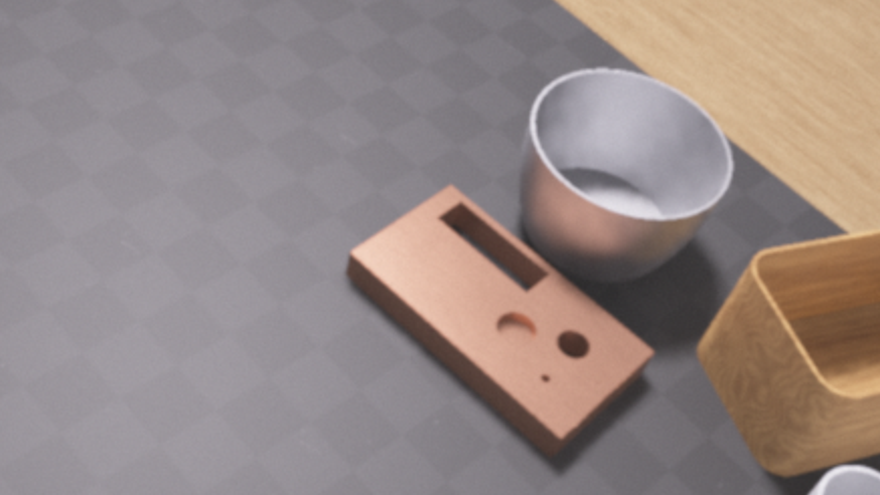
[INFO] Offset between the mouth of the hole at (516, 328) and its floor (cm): 0.8 cm
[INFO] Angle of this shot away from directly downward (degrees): 41 degrees
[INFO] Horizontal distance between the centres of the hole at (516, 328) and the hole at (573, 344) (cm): 3.3 cm
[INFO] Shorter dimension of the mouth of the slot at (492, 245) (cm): 2.2 cm
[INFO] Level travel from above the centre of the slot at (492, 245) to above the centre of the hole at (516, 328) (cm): 5.9 cm
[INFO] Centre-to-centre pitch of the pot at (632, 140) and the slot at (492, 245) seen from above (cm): 8.5 cm
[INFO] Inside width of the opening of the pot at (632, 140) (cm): 11.7 cm
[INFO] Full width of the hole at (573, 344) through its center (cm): 1.9 cm
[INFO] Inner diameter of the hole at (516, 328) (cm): 2.3 cm
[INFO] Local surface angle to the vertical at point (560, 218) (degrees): 6 degrees
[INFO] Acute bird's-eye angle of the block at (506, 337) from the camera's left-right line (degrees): 43 degrees
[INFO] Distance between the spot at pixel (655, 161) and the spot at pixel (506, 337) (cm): 17.5 cm
